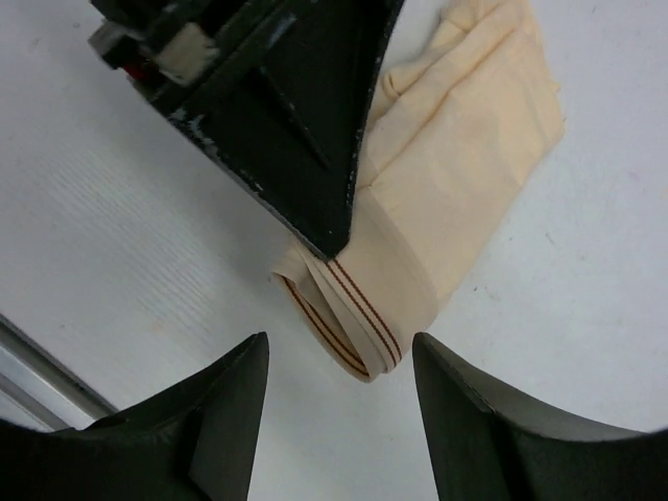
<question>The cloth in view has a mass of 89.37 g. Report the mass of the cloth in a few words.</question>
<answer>89.37 g</answer>
<question>In this picture, how far from the camera is the point at (576, 157)?</question>
<answer>Roughly 0.281 m.</answer>
<question>More than 0.6 m between the camera and the point at (630, 344)?</question>
<answer>No.</answer>
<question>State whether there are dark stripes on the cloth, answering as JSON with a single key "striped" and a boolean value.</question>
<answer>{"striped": true}</answer>
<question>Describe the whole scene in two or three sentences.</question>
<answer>A folded cream cloth with dark striped edging lies on a plain, pale surface. A dark, worn-edged mechanical part reaches in from the top and overlaps the cloth, while two black gripper fingers show at the bottom. A metallic strip runs across the lower left corner.</answer>
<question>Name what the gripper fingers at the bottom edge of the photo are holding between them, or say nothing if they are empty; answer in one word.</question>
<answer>Nothing</answer>
<question>Is the point at (162, 414) farther from the camera than the counter seen at (585, 313)?</question>
<answer>No.</answer>
